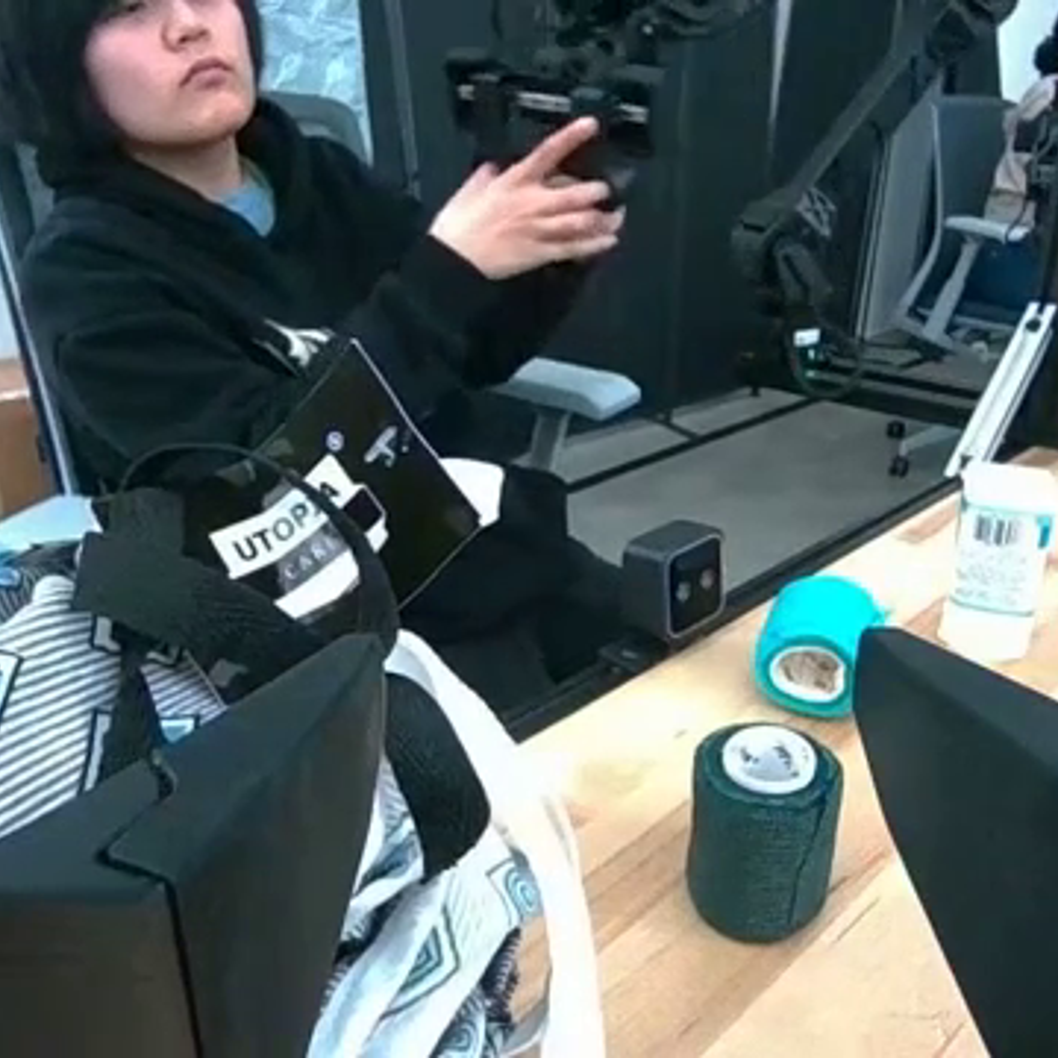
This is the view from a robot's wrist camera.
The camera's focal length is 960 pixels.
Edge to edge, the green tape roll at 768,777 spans 4cm.
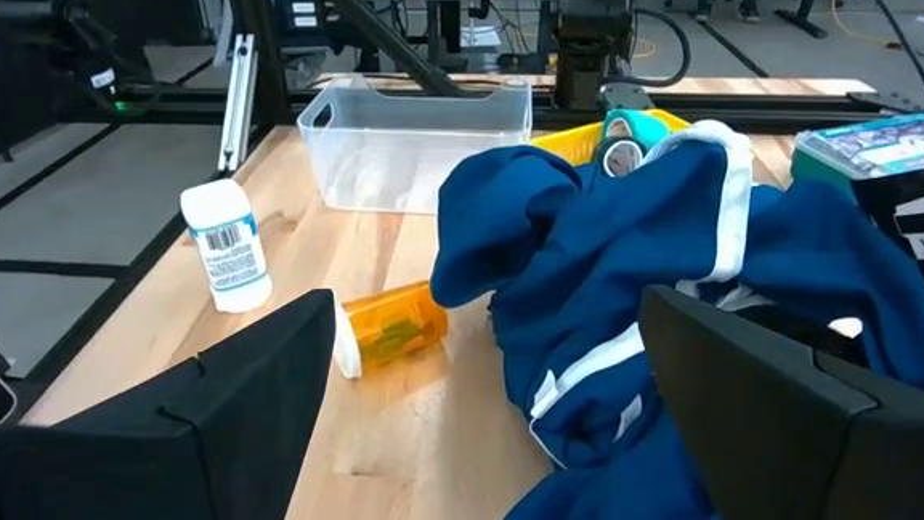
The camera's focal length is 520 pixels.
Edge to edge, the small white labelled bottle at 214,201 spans 4cm.
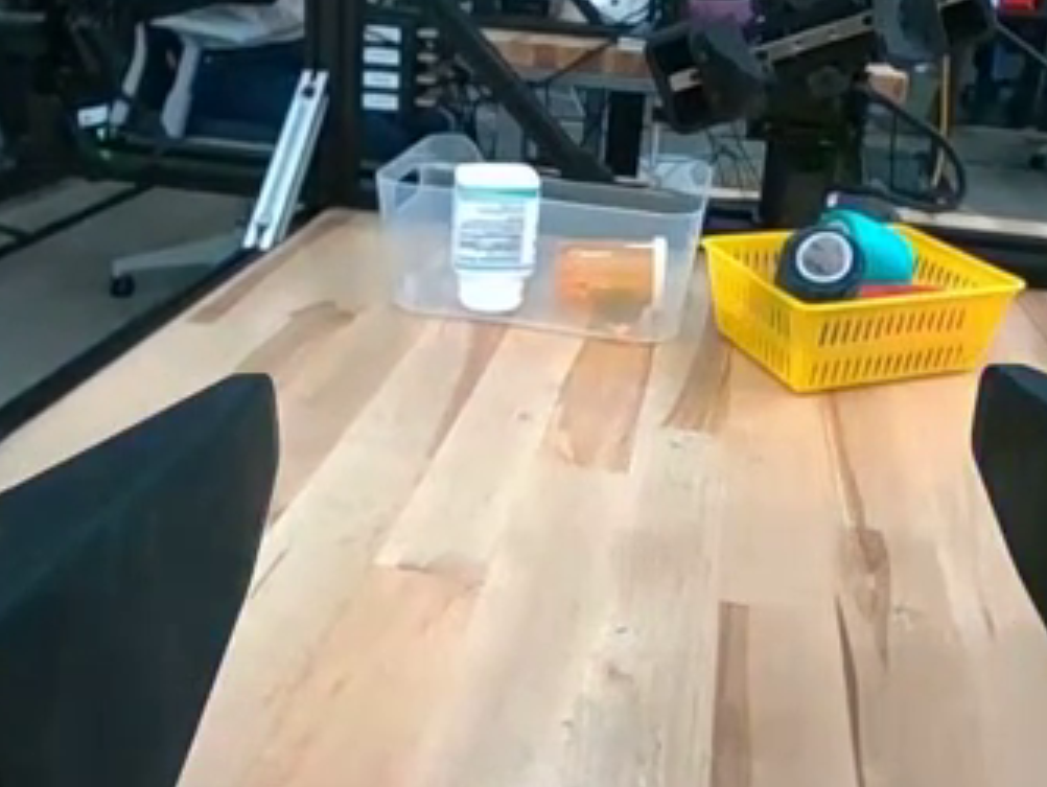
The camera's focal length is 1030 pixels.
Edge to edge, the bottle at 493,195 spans 5cm.
